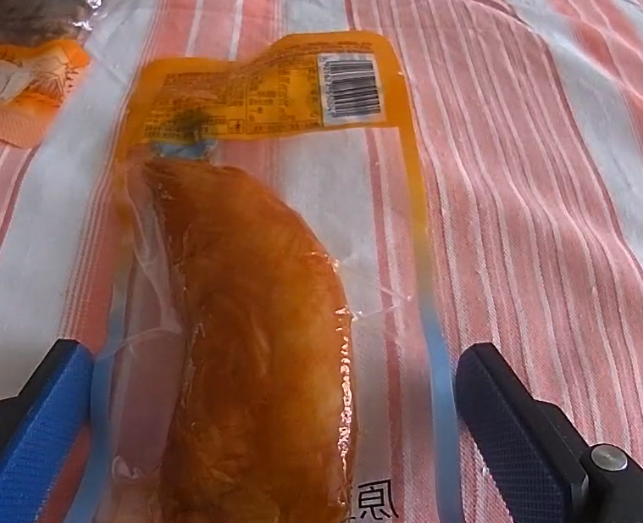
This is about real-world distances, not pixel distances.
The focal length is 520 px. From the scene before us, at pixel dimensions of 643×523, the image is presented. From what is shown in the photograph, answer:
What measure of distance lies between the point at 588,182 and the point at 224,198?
4.68 inches

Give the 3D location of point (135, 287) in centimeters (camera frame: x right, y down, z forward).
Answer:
(-4.7, 0.7, 12.7)

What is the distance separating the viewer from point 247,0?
0.651 feet

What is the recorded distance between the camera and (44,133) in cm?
15.2

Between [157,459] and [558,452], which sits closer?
[558,452]

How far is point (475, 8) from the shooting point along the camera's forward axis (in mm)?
206

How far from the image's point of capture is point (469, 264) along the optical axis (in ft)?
0.454

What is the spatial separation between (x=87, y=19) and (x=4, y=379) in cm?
14.5

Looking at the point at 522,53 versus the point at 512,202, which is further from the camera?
the point at 522,53

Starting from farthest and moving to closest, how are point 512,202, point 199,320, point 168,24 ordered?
point 168,24 → point 512,202 → point 199,320

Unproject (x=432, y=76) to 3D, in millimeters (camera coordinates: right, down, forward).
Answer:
(42, -66, 181)

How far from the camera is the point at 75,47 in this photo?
0.169 meters

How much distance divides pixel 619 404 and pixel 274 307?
9.4cm

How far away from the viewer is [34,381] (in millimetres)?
90

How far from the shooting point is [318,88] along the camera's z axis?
0.507 ft

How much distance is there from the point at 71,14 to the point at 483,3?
0.589 feet

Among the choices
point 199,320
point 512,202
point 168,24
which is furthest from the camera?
point 168,24

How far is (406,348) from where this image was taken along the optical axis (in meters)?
0.123

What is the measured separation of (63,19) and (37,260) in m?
0.105

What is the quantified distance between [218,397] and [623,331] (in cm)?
10.9

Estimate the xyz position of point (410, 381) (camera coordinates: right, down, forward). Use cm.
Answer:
(2.1, 2.8, 11.9)

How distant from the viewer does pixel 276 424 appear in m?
0.090

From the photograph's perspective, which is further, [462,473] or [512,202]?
[512,202]
